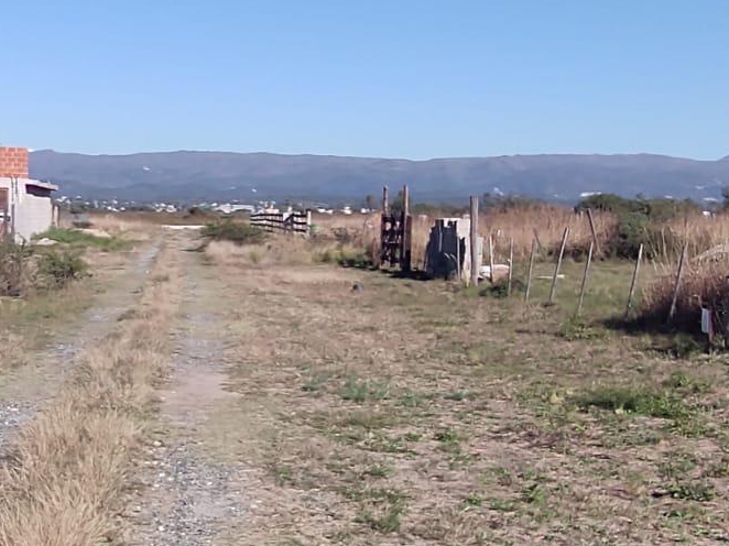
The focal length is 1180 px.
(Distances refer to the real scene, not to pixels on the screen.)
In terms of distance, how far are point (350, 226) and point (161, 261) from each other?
12179mm

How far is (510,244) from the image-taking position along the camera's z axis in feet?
106

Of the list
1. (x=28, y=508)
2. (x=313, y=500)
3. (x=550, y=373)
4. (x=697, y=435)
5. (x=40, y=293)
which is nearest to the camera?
(x=28, y=508)

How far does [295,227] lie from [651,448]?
43.6m

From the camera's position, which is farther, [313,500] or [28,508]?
[313,500]

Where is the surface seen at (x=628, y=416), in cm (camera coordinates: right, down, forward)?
(237, 131, 1109)

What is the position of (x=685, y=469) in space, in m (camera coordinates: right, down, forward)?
(2.33, 1.44, 8.99)

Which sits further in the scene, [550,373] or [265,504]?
[550,373]

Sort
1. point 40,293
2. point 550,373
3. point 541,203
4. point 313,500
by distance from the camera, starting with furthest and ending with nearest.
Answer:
point 541,203 > point 40,293 > point 550,373 > point 313,500

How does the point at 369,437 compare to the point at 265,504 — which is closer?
the point at 265,504

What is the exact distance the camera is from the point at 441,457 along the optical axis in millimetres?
9506

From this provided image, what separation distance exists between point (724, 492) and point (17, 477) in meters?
4.81

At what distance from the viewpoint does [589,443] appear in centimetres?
1000

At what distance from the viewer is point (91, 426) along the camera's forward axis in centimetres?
936

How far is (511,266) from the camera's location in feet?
90.9

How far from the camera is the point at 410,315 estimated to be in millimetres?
21526

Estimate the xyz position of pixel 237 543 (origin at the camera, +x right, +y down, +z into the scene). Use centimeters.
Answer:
(-76, 161, 700)

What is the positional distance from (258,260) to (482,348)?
24.8m

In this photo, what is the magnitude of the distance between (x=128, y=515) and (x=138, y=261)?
33250 mm

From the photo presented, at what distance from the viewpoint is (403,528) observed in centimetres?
737

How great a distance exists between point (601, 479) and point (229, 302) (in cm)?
1649

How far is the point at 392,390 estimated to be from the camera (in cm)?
1283

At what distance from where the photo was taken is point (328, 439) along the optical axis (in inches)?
402
